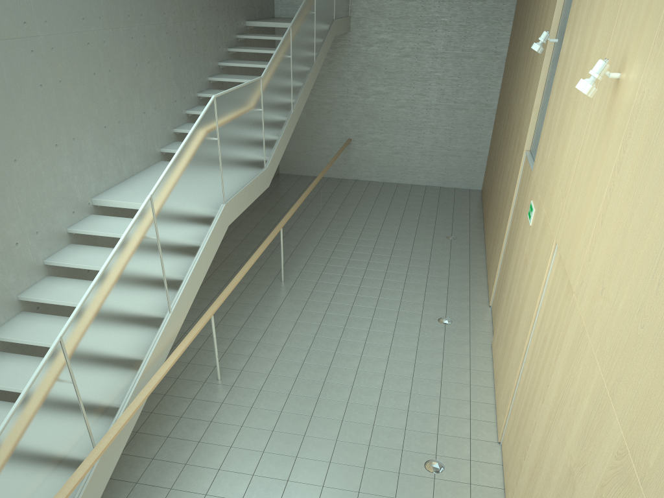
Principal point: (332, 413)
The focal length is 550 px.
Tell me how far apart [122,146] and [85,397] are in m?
4.15

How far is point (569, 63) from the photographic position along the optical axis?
4.57 meters

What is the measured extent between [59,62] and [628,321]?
5744 millimetres

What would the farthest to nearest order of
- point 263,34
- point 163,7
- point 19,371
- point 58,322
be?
point 263,34 > point 163,7 > point 58,322 > point 19,371

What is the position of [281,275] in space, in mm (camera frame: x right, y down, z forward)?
(-749, -2057, 8213)

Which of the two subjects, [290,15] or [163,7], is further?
[290,15]

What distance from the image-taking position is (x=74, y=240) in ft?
19.5

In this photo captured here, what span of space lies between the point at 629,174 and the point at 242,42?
932 cm

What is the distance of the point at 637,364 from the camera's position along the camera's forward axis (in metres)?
2.29

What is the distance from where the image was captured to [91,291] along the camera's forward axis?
376 centimetres

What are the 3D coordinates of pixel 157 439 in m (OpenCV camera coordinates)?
(-1.68, 0.25, 5.33)

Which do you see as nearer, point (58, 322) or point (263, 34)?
point (58, 322)

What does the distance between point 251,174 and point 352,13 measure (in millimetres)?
6753

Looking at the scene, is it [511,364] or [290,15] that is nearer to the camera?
[511,364]

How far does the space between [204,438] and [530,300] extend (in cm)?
326

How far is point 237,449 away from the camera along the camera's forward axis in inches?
207

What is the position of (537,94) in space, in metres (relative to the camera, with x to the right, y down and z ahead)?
(2.31, -3.58, 6.18)

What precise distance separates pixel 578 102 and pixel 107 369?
13.1 feet

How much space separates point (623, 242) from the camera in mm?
2667

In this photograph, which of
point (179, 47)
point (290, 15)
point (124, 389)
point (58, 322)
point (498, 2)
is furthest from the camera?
point (290, 15)

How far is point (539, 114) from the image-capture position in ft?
20.5

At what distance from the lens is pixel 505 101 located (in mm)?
9734

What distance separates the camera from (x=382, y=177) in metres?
12.6
